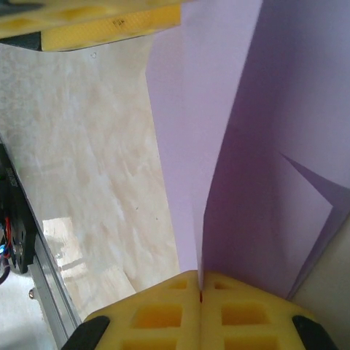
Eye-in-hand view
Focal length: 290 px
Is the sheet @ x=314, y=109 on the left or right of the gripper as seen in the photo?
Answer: right
